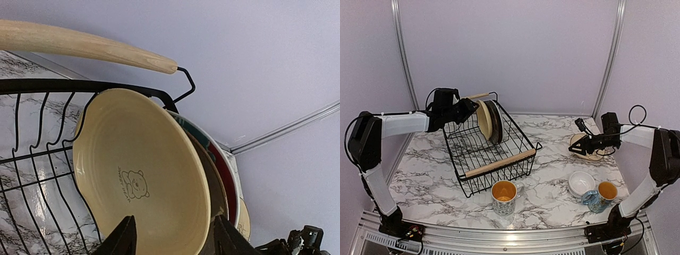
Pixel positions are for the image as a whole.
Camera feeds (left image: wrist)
### Camera view: the round cream-yellow glazed plate @ (141, 176) left or right of the gripper?
left

### Quick check: fingertips to the round cream-yellow glazed plate @ (141, 176), along the approach axis, how far?
7.9 cm

